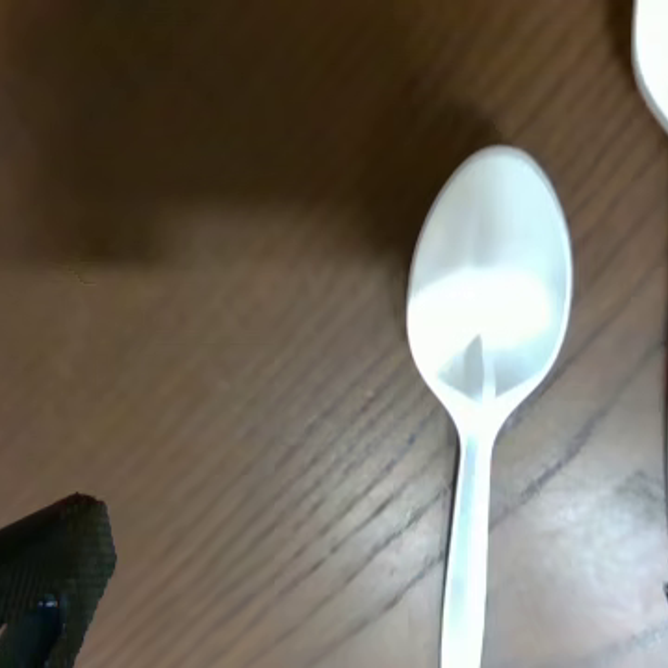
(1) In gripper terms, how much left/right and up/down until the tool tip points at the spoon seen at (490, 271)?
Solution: right: 2.3 cm / up: 2.7 cm
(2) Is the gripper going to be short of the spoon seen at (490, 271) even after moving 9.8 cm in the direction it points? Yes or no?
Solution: no
